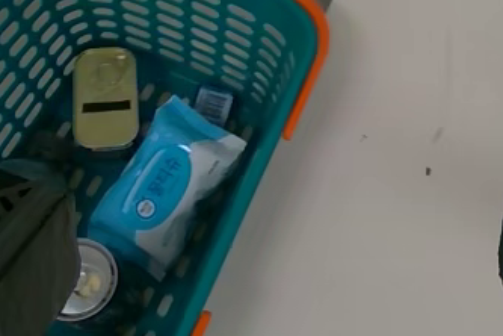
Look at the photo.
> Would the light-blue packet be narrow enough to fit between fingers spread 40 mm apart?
No.
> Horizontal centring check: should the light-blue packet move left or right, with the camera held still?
Right.
